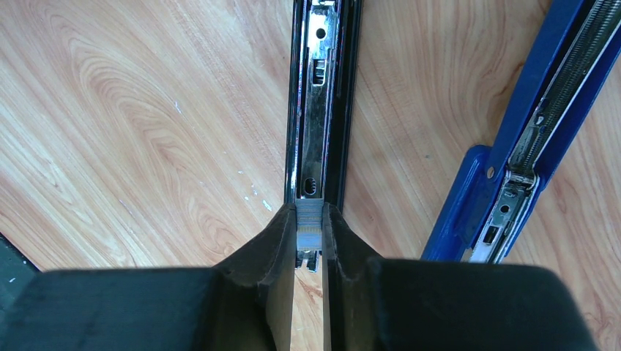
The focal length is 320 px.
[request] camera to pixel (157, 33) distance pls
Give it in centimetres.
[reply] ~16.7 cm
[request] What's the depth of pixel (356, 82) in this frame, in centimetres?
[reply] ~16.3 cm
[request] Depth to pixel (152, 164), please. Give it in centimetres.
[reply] ~20.1 cm
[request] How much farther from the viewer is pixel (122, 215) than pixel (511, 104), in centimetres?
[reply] ~7.8 cm
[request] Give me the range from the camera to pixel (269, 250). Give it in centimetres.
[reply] ~9.0 cm
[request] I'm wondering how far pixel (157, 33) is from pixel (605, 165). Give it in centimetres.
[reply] ~24.5 cm
